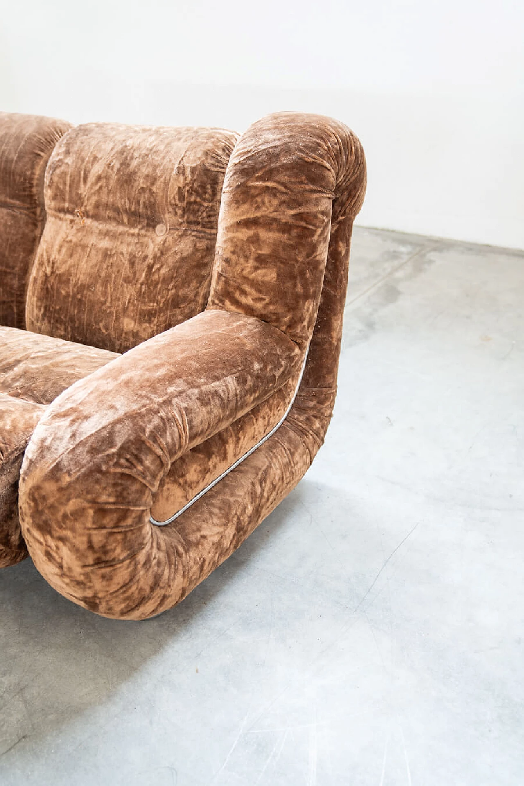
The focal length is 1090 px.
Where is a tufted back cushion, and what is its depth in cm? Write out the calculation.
Location: (126, 232)
Edges: (75, 340), (178, 128)
Apparent span = sqrt((178 - 75)^2 + (340 - 128)^2) = 236 px
Actual span ≈ 65.1 cm
Depth = focal length * actual span / apparent span = 1090 * 65.1 / 236 = 300.7 cm
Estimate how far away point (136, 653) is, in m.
2.57
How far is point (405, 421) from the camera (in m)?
3.57
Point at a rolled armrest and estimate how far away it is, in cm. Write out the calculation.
Location: (137, 452)
Edges: (46, 577), (236, 315)
Apparent span = sqrt((236 - 46)^2 + (577 - 315)^2) = 324 px
Actual span ≈ 69.5 cm
Depth = focal length * actual span / apparent span = 1090 * 69.5 / 324 = 233.8 cm
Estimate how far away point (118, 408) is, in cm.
230.8
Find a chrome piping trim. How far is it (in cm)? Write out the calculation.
Location: (239, 459)
Edges: (165, 525), (308, 344)
Apparent span = sqrt((308 - 165)^2 + (525 - 344)^2) = 231 px
Actual span ≈ 54.6 cm
Depth = focal length * actual span / apparent span = 1090 * 54.6 / 231 = 257.6 cm
